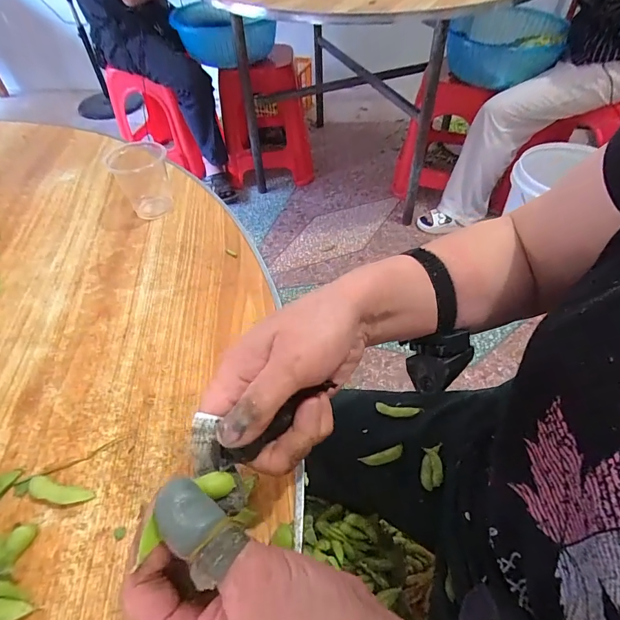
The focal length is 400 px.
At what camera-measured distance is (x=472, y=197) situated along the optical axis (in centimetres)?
136.4

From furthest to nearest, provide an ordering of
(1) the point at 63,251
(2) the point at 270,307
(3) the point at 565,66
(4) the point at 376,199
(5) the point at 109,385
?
(4) the point at 376,199 → (3) the point at 565,66 → (1) the point at 63,251 → (2) the point at 270,307 → (5) the point at 109,385

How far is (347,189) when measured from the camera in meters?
1.681

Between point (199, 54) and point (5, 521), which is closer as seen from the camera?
point (5, 521)

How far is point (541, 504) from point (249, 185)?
1.629m

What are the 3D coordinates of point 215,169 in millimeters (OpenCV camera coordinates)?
(-384, -575, 1616)

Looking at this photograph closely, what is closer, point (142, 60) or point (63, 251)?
point (63, 251)

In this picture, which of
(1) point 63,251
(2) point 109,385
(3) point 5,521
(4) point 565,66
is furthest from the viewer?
(4) point 565,66

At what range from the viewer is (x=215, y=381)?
0.720ft

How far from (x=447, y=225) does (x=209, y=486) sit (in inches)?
57.00

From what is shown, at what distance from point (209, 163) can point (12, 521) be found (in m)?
1.590

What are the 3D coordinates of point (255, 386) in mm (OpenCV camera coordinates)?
(-28, 40, 207)

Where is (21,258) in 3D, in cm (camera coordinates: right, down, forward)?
(-30.3, -5.4, 41.7)

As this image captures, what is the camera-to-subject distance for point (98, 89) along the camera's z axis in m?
2.198

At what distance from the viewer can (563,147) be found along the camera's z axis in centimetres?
116.3

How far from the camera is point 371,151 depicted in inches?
72.60

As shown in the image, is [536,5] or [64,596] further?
[536,5]

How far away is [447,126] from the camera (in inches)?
72.54

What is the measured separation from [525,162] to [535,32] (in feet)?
1.693

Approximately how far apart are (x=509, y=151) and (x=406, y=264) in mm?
1254

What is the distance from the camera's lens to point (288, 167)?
1666 millimetres

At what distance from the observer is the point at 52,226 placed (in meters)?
0.454

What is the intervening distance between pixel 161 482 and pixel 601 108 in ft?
4.944
